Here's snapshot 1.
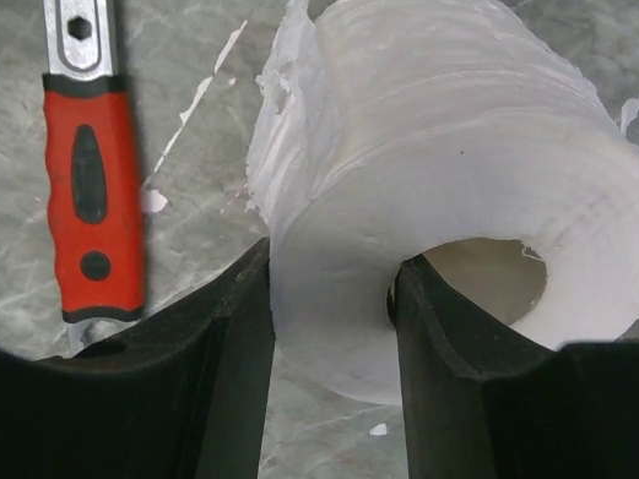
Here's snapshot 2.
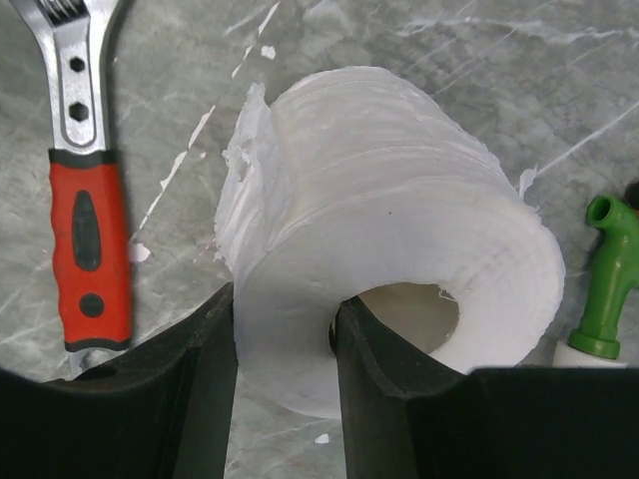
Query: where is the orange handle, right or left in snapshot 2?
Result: Left
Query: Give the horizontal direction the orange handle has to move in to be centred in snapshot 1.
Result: Right
